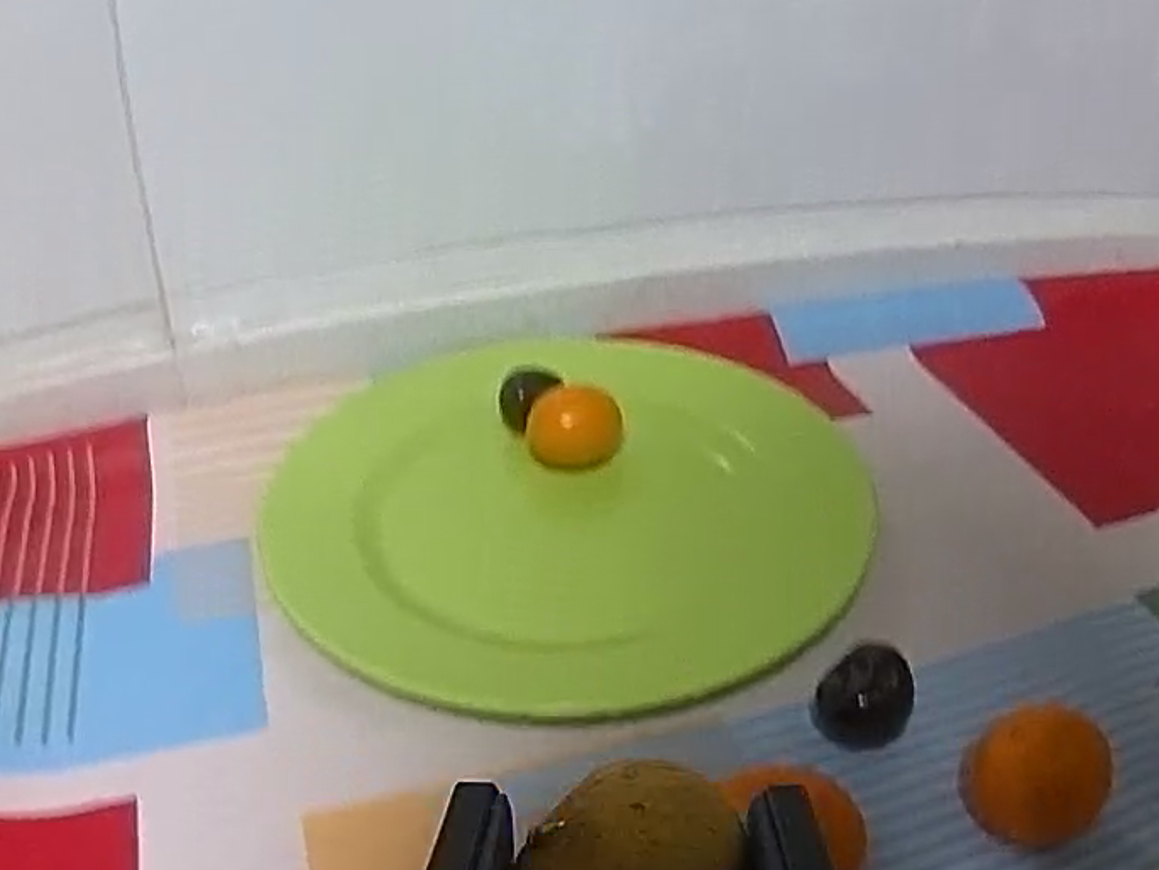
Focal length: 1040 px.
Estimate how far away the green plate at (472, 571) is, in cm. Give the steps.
True size ≈ 21.6 cm
Edge pixels: (256, 542), (878, 518)
Apparent size = sqrt((878 - 256)^2 + (542 - 518)^2) = 622 px
Depth = focal length * true size / apparent size = 1040 * 21.6 / 622 = 36.1 cm
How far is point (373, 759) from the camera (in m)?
0.294
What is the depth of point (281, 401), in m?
0.425
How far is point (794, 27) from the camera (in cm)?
42.5
